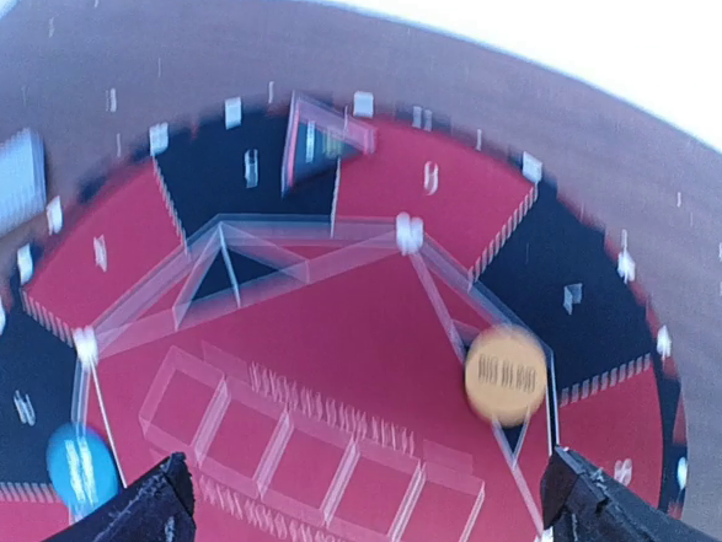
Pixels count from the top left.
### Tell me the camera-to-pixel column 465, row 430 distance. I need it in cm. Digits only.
20.6

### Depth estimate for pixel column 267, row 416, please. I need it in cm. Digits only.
20.4

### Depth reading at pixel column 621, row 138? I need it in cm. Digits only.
29.1

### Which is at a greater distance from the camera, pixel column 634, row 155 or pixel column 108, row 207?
pixel column 634, row 155

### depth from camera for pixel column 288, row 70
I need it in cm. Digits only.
29.3

